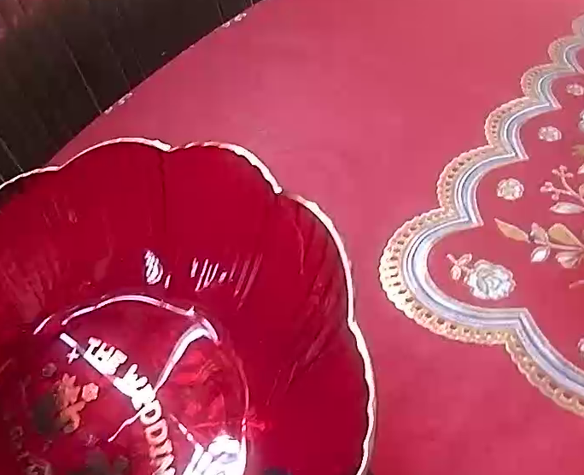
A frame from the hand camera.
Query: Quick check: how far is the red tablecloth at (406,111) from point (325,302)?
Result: About 14.2 centimeters.
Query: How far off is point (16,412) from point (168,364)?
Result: 7.0 centimeters
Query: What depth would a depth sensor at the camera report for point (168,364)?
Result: 17.7 centimeters, roughly.
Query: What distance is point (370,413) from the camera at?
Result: Approximately 10.7 centimeters.
